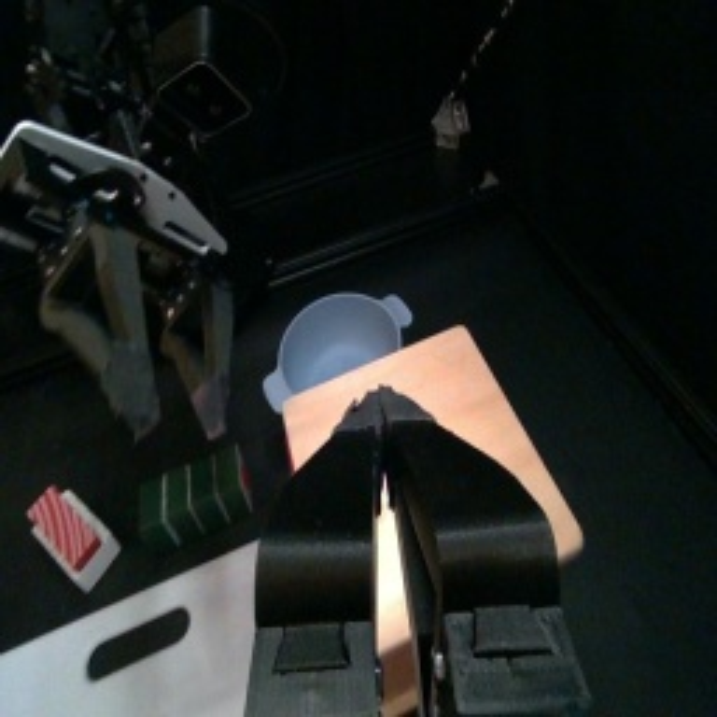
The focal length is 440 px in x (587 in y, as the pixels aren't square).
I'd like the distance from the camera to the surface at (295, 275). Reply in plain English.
It's roughly 583mm from the lens.

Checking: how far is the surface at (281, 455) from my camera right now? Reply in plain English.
Close to 447mm.

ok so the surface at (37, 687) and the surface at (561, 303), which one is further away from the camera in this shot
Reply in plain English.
My answer is the surface at (561, 303).

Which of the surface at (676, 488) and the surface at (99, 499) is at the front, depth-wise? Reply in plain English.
Should be the surface at (676, 488).

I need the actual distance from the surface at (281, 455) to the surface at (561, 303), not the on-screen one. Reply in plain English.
Close to 344mm.

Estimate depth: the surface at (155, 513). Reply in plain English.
Somewhere near 389mm.

